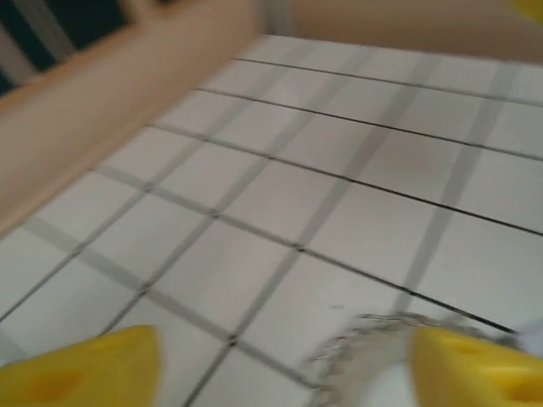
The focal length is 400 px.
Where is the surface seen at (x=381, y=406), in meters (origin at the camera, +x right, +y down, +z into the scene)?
(0.071, 0.131, 0.256)

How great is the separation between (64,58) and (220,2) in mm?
287

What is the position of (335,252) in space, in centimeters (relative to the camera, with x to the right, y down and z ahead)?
(5.7, 4.3, 34.9)

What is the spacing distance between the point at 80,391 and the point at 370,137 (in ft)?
1.408

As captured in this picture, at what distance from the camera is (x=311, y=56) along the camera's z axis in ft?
2.044

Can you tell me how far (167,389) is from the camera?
288 millimetres

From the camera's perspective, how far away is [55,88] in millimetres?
475

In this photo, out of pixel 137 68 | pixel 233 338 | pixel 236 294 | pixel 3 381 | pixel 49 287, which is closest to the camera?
pixel 3 381

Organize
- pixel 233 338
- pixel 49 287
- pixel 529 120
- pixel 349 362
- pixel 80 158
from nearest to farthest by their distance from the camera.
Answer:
pixel 349 362, pixel 233 338, pixel 49 287, pixel 529 120, pixel 80 158

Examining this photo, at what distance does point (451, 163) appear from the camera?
401mm

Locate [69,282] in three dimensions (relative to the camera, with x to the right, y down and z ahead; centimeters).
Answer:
(-19.0, 7.4, 37.6)

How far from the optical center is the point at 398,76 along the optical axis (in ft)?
1.773

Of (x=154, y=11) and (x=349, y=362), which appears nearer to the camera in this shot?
(x=349, y=362)

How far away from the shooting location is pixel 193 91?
0.610 m

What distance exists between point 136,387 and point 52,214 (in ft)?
1.418

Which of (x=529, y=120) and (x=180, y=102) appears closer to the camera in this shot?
(x=529, y=120)

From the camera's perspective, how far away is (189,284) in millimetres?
351

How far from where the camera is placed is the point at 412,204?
0.373 meters

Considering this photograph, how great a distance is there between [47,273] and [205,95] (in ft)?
1.074

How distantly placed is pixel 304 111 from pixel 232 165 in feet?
0.423

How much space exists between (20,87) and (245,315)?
361 millimetres

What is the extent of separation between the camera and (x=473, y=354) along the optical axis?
0.244ft

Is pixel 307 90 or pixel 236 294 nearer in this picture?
pixel 236 294
